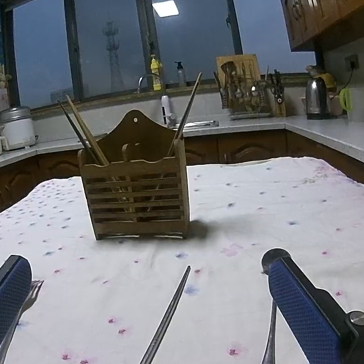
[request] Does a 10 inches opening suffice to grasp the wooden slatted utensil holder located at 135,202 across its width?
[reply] yes
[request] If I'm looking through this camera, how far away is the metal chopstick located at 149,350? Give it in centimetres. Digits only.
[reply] 19.9
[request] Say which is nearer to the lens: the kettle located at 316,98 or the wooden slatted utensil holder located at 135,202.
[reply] wooden slatted utensil holder
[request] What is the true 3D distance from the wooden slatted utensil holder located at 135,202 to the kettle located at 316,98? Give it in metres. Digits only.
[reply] 1.345
